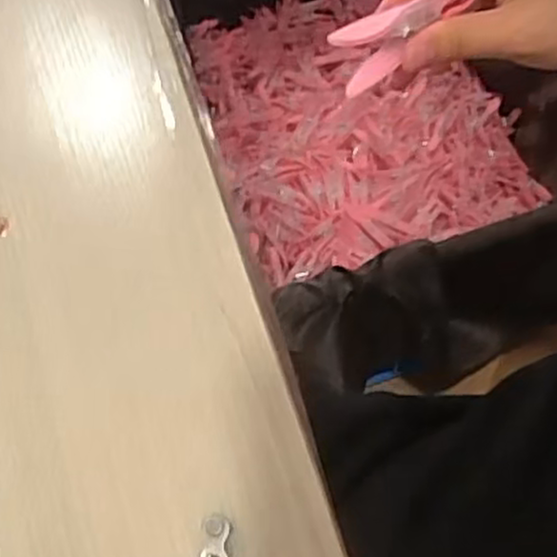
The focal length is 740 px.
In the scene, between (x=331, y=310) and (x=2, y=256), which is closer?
(x=2, y=256)

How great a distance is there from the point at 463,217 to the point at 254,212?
0.887 ft

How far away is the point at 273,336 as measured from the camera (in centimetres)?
33.8

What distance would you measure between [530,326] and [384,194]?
0.251 meters

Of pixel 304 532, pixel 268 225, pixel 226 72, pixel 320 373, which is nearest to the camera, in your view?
pixel 304 532

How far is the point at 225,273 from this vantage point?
352 mm

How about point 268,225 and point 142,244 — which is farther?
point 268,225

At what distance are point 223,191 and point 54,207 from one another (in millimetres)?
82

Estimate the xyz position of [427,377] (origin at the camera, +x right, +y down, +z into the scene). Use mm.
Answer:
(211, 140, 1039)

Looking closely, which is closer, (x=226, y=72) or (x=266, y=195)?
(x=266, y=195)

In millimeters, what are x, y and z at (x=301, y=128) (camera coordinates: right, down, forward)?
(33, -211, 1062)

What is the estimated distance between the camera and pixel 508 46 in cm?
35.2

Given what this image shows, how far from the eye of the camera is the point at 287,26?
1209mm

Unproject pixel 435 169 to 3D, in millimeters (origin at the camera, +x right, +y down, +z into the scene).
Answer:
(206, -142, 976)

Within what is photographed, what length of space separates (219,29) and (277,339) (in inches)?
37.99

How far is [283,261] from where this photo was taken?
94.2 cm

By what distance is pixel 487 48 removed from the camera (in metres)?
0.355

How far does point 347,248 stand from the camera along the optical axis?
91.7cm

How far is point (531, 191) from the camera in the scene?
1.026 meters

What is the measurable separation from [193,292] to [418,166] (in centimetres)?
67.1

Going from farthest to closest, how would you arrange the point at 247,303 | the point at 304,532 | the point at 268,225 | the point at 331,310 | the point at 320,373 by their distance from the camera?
the point at 268,225, the point at 320,373, the point at 331,310, the point at 247,303, the point at 304,532

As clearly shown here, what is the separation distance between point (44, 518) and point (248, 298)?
0.421 feet

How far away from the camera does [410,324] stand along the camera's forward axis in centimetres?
77.0
